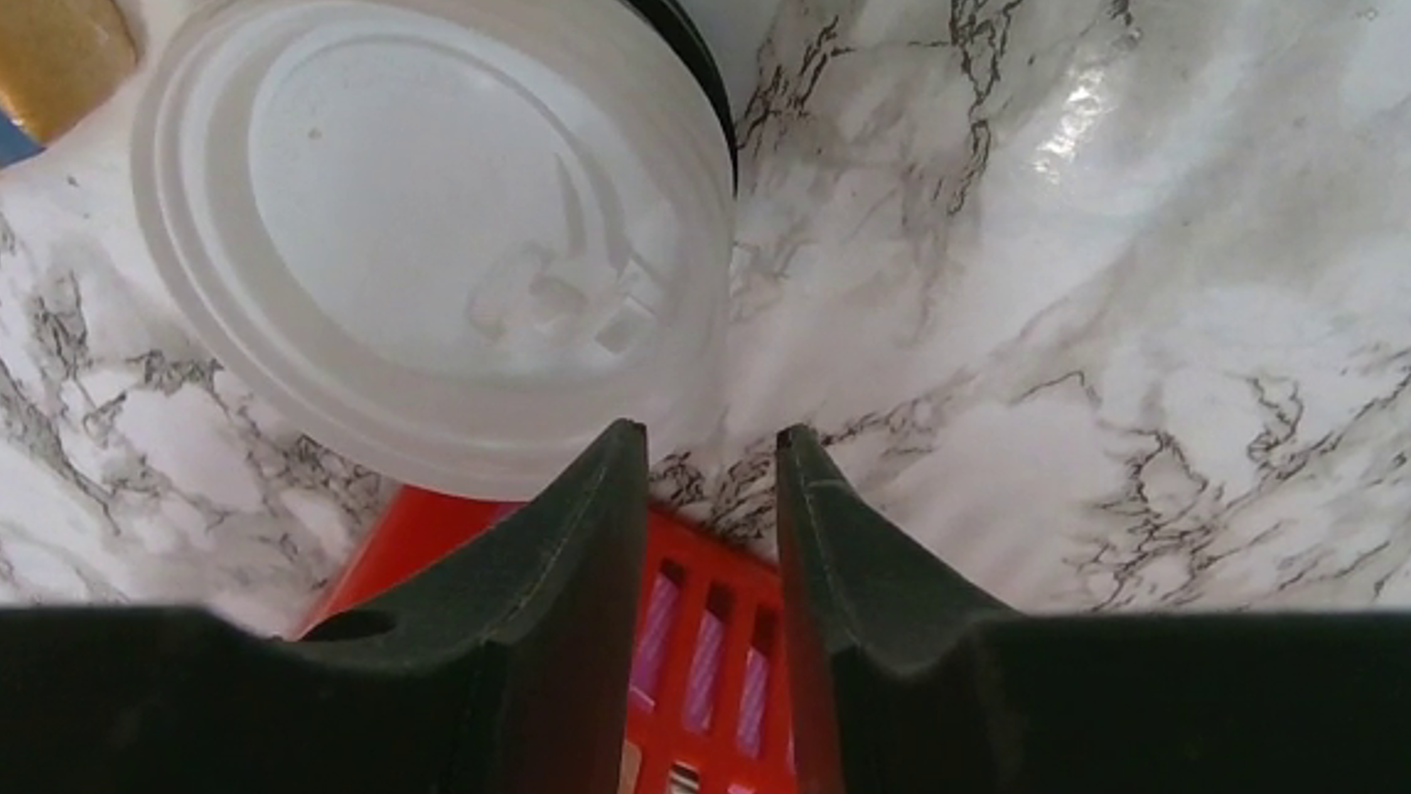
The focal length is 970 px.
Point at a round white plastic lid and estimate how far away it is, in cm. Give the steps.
Pixel: (436, 207)
Edges: (137, 187), (730, 229)
Apparent span = sqrt((730 - 137)**2 + (229 - 187)**2) = 594 px
Real span ~ 9.3 cm
Depth = focal length * real span / apparent span = 970 * 9.3 / 594 = 15.2 cm
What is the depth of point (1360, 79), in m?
0.16
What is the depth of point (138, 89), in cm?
19.3
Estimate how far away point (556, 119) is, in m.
0.14
